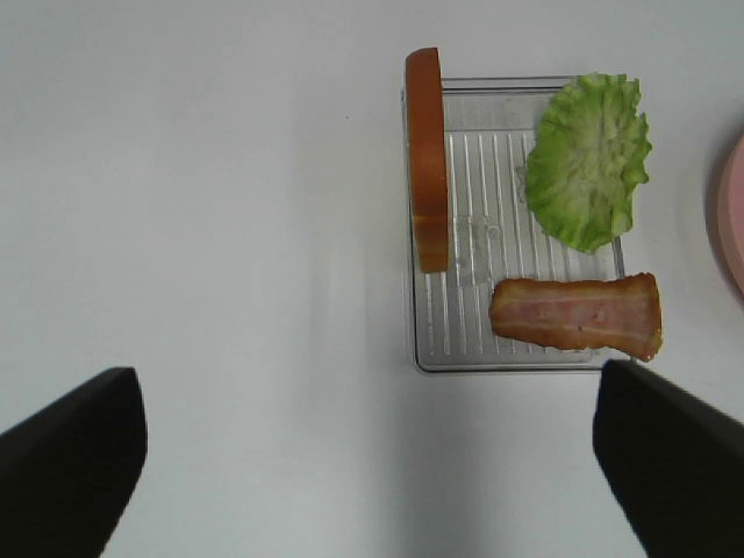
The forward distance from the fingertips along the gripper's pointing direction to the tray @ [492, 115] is thirty-three centimetres.
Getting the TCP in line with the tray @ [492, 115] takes nine centimetres to the right and two centimetres up.
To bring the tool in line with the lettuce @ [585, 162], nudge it right.
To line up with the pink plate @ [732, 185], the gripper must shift right.
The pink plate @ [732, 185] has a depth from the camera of forty centimetres.
